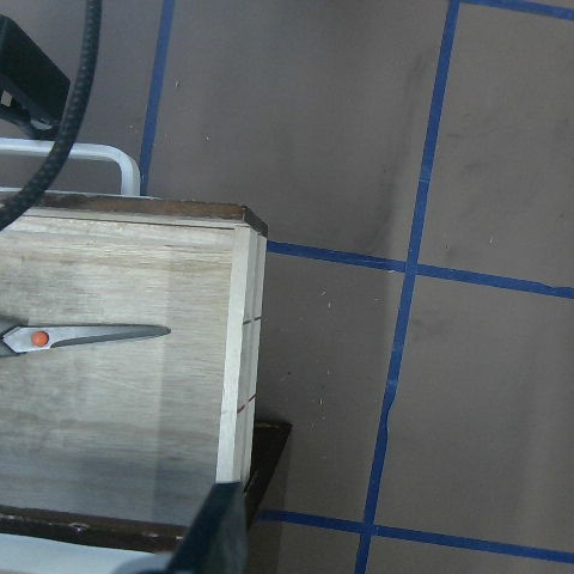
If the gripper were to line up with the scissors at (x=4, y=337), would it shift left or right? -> Left, as far as I can tell.
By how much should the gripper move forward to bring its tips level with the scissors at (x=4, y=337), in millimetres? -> Approximately 204 millimetres.
